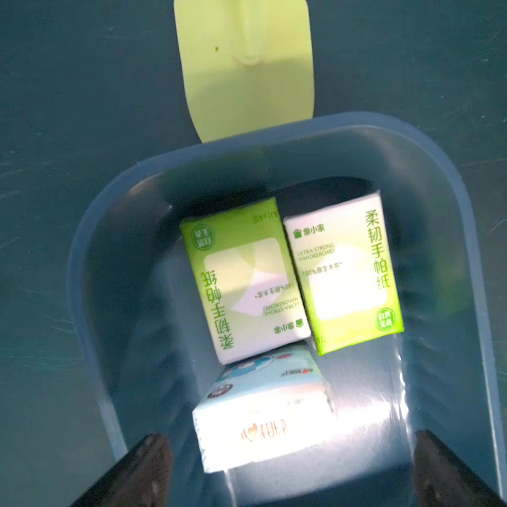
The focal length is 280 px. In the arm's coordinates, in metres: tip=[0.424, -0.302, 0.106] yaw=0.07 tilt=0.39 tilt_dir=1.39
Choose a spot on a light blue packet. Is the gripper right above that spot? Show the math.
Light blue packet: pixel (264, 421)
Where the gripper would land: (288, 401)
Gap right in the image ≈ -0.009 m
Gap up in the image ≈ -0.006 m
Image right, in the arm's axes = (cos(yaw), sin(yaw)) = (cos(0.07), sin(0.07)) = (0.998, 0.070)
Image up, in the arm's axes = (-sin(yaw), cos(yaw)) = (-0.070, 0.998)
Move = gap right × image right + gap up × image up = -0.009 × (0.998, 0.070) + (-0.006) × (-0.070, 0.998) = (-0.009, -0.007) m
New position = tip + move = (0.424, -0.302) + (-0.009, -0.007) = (0.415, -0.309) m
Distance to move = √((-0.009)² + (-0.007)²) = 0.011 m
Lined up (within 0.02 m)? 0.011 < 0.02, so yes
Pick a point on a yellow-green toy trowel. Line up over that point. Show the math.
Yellow-green toy trowel: pixel (247, 66)
Where the gripper would land: (288, 401)
Gap right in the image ≈ -0.016 m
Gap up in the image ≈ 0.147 m
Image right, in the arm's axes = (cos(yaw), sin(yaw)) = (cos(0.07), sin(0.07)) = (0.998, 0.070)
Image up, in the arm's axes = (-sin(yaw), cos(yaw)) = (-0.070, 0.998)
Move = gap right × image right + gap up × image up = -0.016 × (0.998, 0.070) + 0.147 × (-0.070, 0.998) = (-0.026, 0.146) m
New position = tip + move = (0.424, -0.302) + (-0.026, 0.146) = (0.398, -0.156) m
Distance to move = √((-0.026)² + 0.146²) = 0.148 m
Already lined up (within 0.02 m)? 0.148 ≥ 0.02, so no
